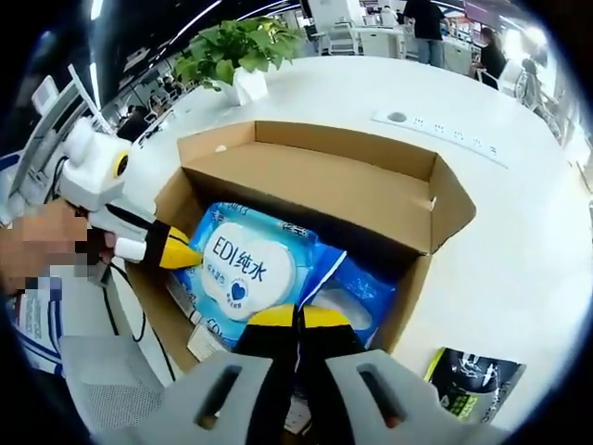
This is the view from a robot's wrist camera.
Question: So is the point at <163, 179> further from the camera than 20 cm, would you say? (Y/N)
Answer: Y

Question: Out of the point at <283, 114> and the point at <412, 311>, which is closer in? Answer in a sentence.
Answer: Of the point at <412, 311> and the point at <283, 114>, the one nearer the lens is the point at <412, 311>.

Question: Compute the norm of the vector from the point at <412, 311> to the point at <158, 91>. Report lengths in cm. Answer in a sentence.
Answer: A straight line from the point at <412, 311> to the point at <158, 91> would be 698.6 cm long.

